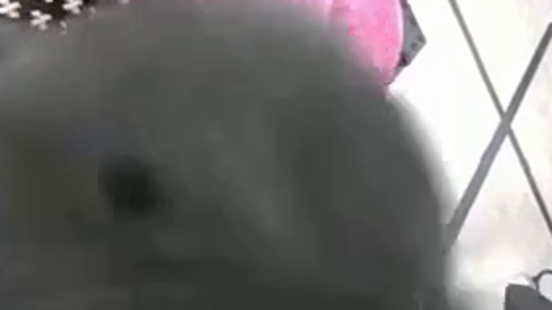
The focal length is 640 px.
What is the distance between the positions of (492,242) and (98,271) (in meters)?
2.708

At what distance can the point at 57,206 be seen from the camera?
0.411ft

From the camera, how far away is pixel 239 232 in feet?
0.373

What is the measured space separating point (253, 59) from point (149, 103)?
0.021 m

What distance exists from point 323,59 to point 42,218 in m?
0.059

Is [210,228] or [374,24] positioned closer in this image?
[210,228]

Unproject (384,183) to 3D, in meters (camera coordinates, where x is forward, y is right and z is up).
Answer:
(0.107, 0.019, -0.005)

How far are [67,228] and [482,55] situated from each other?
302.4 cm

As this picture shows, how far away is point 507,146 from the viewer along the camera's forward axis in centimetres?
292.7

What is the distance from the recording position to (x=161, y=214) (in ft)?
0.389

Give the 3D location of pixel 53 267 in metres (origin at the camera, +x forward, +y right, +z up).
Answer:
(0.124, -0.039, -0.021)

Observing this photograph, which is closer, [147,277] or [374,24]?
[147,277]

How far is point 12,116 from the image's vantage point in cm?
13.1

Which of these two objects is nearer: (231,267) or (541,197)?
(231,267)

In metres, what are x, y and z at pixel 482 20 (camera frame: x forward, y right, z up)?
(3.006, 1.002, 0.657)

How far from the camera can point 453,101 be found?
8.664ft

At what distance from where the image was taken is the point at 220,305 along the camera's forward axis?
11.3 centimetres

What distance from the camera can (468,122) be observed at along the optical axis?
269.0 cm

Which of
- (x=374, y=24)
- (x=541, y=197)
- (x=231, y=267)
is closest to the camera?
(x=231, y=267)

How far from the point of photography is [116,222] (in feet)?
0.398

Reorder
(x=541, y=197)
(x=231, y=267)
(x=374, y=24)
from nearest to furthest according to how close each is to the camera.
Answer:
(x=231, y=267), (x=374, y=24), (x=541, y=197)
